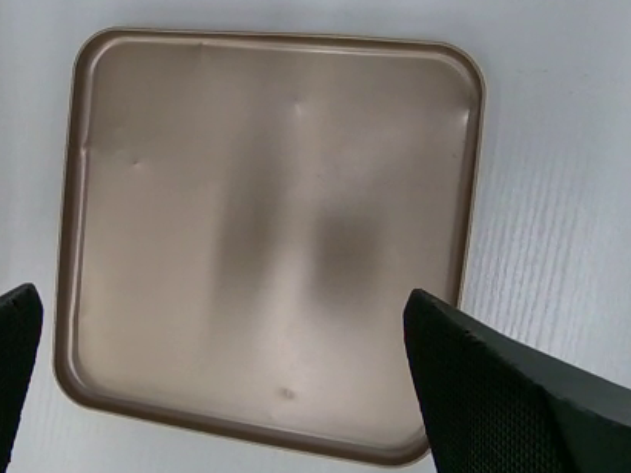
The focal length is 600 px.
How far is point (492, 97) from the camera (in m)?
0.25
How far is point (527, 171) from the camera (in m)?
0.25
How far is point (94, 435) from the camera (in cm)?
30.9
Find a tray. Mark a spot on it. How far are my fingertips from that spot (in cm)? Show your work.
Where the fingertips would meet: at (220, 301), depth ≈ 14.9 cm
Tray: at (267, 186), depth ≈ 27.6 cm
Ahead = object depth − fingertip depth = 27.6 − 14.9 = 12.7 cm
Right of the fingertips ≈ 1.9 cm
Down from the fingertips ≈ -3.7 cm
Straight-line distance = √(ahead² + right² + down²) = √(12.7² + 1.9² + (-3.7)²) = 13.4 cm
